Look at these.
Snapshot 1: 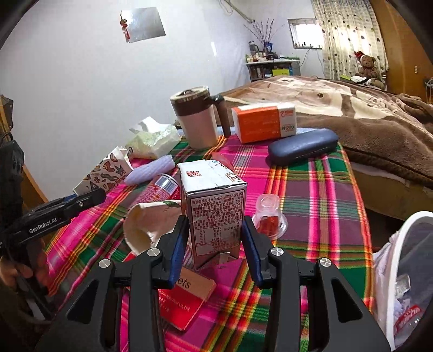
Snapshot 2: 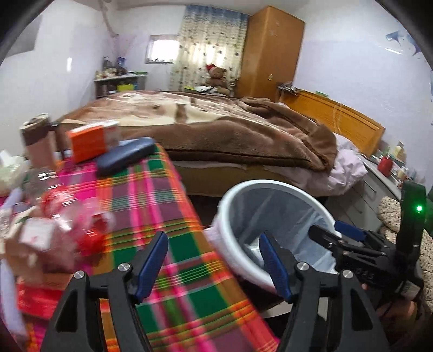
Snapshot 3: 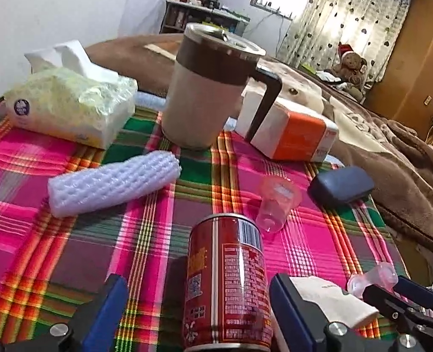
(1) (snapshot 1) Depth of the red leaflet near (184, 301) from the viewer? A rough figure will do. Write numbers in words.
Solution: One hundred twenty-three millimetres.
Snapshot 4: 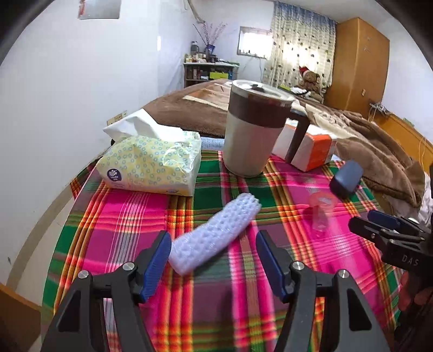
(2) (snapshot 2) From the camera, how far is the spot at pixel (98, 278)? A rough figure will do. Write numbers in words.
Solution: Sixty-one millimetres.
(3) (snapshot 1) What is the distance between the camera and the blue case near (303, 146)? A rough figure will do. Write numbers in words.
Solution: Two hundred forty-nine millimetres.
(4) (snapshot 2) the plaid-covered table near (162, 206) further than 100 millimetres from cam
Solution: Yes.
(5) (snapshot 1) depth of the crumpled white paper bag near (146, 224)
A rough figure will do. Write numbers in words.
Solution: One hundred fifty millimetres.
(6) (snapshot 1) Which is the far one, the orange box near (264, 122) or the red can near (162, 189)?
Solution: The orange box.
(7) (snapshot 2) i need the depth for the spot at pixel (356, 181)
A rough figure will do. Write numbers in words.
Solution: Five hundred fifty-six millimetres.
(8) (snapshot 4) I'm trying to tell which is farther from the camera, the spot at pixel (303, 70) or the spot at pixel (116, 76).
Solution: The spot at pixel (303, 70).
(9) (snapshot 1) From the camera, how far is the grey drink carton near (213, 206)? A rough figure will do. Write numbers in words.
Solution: Ninety-eight millimetres.
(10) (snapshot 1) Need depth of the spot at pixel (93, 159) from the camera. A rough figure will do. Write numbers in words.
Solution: One thousand thirty-four millimetres.
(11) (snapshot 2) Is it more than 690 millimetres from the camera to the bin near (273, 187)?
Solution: No.
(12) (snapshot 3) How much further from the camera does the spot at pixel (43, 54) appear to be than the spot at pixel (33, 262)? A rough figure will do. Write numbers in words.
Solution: Eighty-five millimetres.
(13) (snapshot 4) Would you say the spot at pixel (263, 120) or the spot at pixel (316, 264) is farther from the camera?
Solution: The spot at pixel (263, 120).
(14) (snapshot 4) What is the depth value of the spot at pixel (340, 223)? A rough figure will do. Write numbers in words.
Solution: One hundred ninety-six millimetres.
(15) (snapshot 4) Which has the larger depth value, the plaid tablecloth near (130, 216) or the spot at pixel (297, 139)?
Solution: The spot at pixel (297, 139).
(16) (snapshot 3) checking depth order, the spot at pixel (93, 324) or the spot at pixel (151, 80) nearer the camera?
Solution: The spot at pixel (93, 324).
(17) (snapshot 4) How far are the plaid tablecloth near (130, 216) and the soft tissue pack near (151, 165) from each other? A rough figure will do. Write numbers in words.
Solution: Sixty-seven millimetres.
